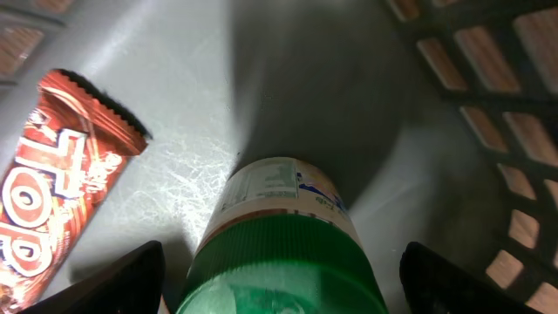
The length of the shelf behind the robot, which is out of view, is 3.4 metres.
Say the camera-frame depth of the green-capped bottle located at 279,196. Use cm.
10.0 centimetres
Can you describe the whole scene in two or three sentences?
A bottle with a green lid is at the bottom of the view, between two dark gripper tips, above a grey surface. A shiny wrapped snack lies to the left. On the right is a dark lattice with rows of openings, like the side of a basket.
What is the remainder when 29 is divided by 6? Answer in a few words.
The remainder is 5.
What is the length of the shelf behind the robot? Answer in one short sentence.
The shelf behind the robot is 3.4 metres long.
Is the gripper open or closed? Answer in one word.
Open
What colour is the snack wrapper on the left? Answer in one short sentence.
The snack wrapper is red.
